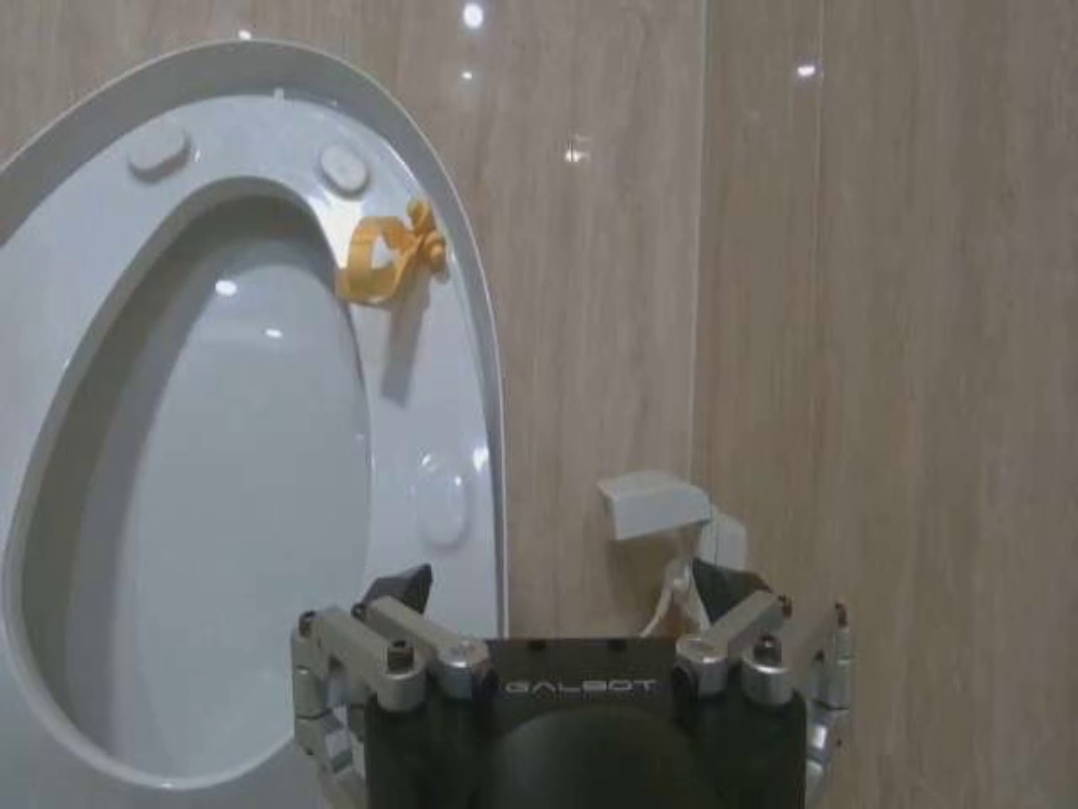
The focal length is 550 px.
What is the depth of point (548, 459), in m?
0.68
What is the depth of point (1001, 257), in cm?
36.5
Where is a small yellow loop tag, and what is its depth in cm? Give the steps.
Pixel: (416, 245)
Edges: (338, 275), (438, 231)
Span in the image = √((438 - 338)² + (275 - 231)²) = 109 px
Physical span ≈ 7.0 cm
Depth = focal length · physical span / span in the image = 550 · 7.0 / 109 = 35.3 cm
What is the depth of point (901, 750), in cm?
42.1
